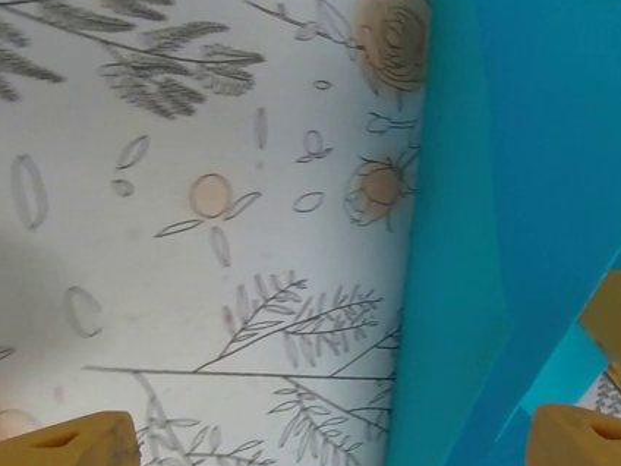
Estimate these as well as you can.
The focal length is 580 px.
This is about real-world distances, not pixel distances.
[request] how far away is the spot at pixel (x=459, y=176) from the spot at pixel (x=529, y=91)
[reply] 0.9 inches
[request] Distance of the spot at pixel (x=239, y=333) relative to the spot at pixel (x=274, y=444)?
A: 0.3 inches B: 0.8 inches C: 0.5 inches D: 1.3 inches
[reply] D
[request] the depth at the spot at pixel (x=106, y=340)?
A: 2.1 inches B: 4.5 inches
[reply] B
